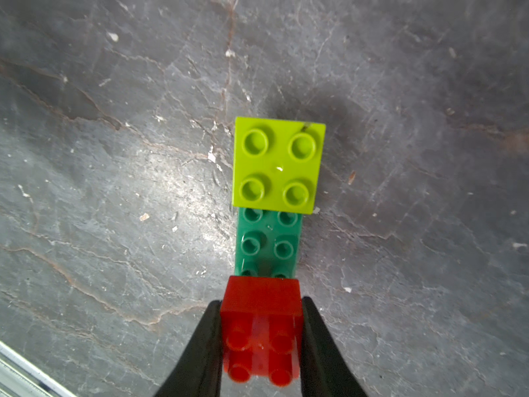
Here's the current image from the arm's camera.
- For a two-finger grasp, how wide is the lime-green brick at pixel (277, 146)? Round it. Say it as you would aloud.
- three centimetres
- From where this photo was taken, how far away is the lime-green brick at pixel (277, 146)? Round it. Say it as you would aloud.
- eight centimetres
